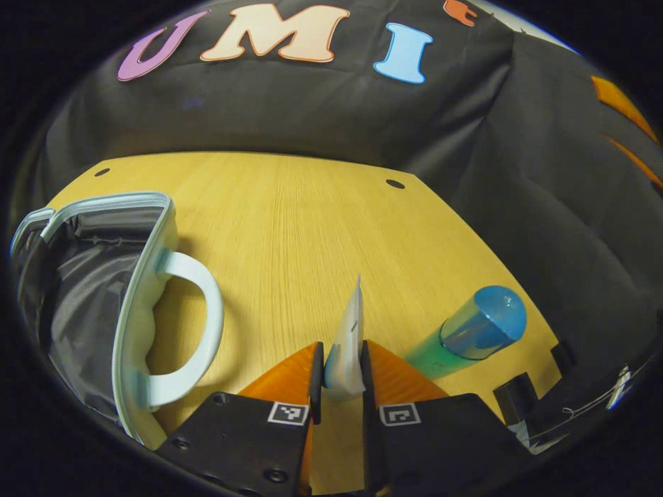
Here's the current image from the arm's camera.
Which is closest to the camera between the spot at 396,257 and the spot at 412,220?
the spot at 396,257
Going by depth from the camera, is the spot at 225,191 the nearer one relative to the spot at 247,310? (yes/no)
no
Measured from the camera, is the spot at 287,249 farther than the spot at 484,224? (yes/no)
no
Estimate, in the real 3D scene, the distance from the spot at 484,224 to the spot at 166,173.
38.8 inches
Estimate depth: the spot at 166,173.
15.3 inches
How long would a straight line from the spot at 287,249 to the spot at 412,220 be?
10.3 inches
